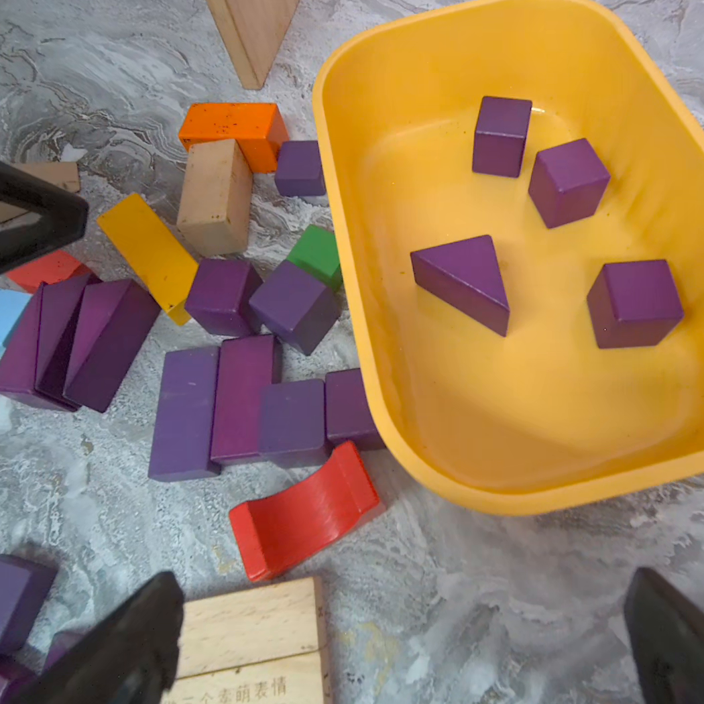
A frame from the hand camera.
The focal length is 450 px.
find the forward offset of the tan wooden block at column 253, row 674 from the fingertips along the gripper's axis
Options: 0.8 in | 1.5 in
1.5 in
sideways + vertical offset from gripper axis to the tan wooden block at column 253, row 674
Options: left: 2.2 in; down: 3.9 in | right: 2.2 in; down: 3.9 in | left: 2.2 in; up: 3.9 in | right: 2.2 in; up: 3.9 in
left: 2.2 in; down: 3.9 in
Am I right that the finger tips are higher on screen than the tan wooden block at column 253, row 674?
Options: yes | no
yes
